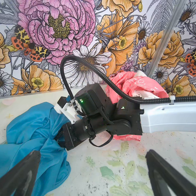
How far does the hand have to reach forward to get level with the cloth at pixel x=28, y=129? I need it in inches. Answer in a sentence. The approach-axis offset between the TCP and the cloth at pixel x=28, y=129 is 8.7 inches.
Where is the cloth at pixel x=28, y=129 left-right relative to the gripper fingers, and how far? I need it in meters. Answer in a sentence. Compared with the fingertips, the cloth at pixel x=28, y=129 sits off to the side by 0.212 meters to the left.
